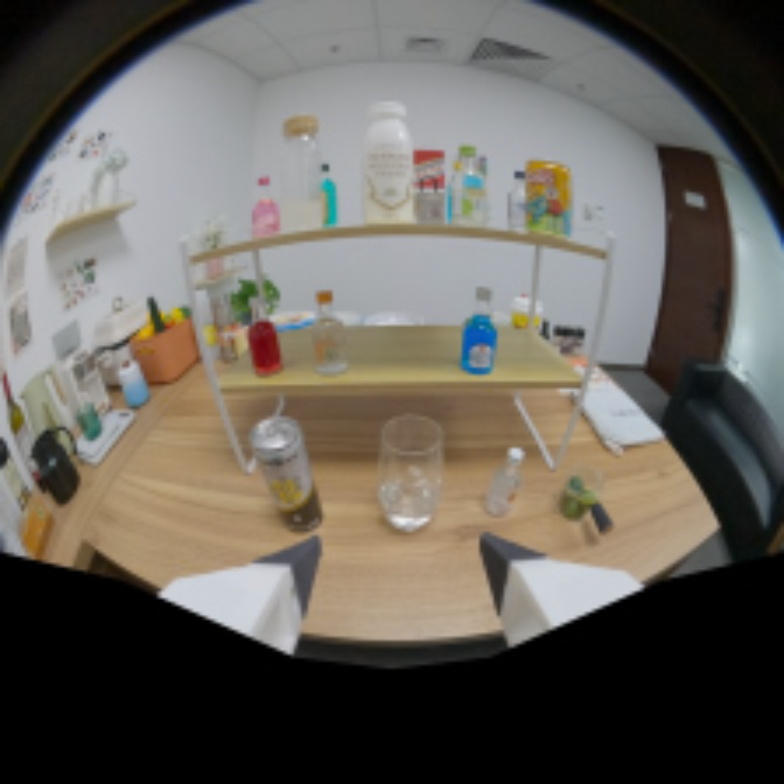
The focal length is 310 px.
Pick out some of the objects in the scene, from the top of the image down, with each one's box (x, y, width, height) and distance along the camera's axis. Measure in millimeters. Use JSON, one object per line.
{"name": "white bottle", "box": [364, 102, 52, 122], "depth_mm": 219}
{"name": "glass jar with lid", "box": [280, 116, 42, 115], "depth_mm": 241}
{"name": "yellow snack bag", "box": [525, 161, 49, 77], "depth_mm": 231}
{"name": "white bottle", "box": [508, 172, 17, 59], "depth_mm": 328}
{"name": "pink bottle", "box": [252, 178, 28, 60], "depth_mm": 344}
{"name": "two-tier wooden rack", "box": [182, 224, 434, 248], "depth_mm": 397}
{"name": "blue liquid bottle", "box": [462, 287, 35, 87], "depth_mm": 329}
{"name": "small clear glass bottle", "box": [312, 290, 34, 84], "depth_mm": 330}
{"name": "red liquid bottle", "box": [248, 298, 36, 76], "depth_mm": 339}
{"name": "orange basket", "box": [130, 318, 70, 67], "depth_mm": 655}
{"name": "clear drinking glass", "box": [378, 413, 66, 119], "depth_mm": 279}
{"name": "metal shaker can", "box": [248, 416, 74, 116], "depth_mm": 274}
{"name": "white bottle", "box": [486, 448, 39, 70], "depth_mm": 331}
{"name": "clear drinking glass", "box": [556, 466, 50, 56], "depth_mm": 325}

